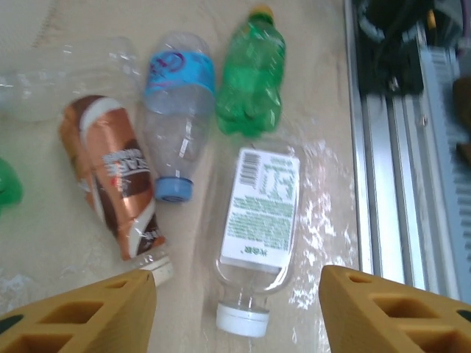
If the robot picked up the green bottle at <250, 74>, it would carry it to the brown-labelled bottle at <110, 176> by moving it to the left in the frame.
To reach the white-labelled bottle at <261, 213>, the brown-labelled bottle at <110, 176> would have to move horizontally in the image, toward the right.
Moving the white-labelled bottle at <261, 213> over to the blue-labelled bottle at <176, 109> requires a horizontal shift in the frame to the left.
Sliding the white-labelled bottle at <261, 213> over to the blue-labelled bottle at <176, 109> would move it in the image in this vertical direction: up.
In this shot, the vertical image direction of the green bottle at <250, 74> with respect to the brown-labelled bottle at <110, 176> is up.
